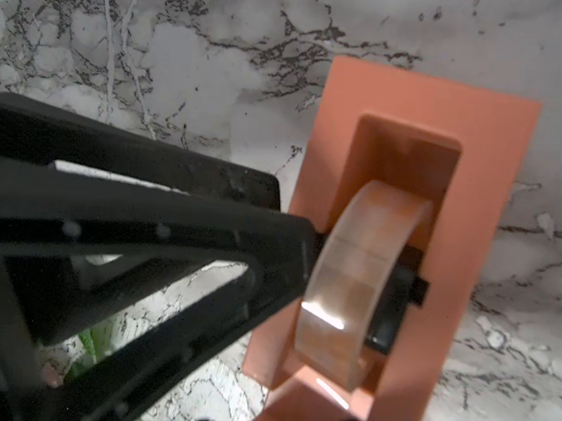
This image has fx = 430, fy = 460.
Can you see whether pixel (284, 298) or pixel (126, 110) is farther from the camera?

pixel (126, 110)

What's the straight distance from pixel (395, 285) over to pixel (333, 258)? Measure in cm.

1.4 centimetres

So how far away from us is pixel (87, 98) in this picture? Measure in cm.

22.3 centimetres

